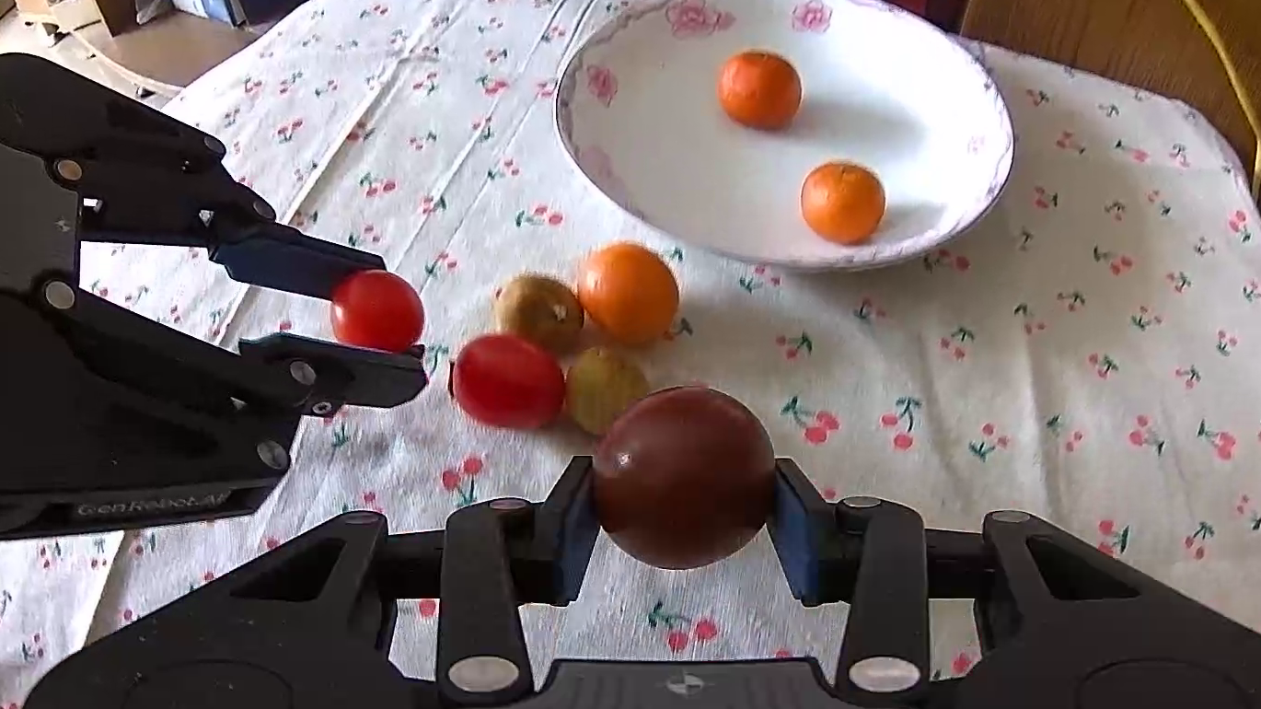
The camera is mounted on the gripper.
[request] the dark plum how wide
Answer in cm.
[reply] about 3.4 cm
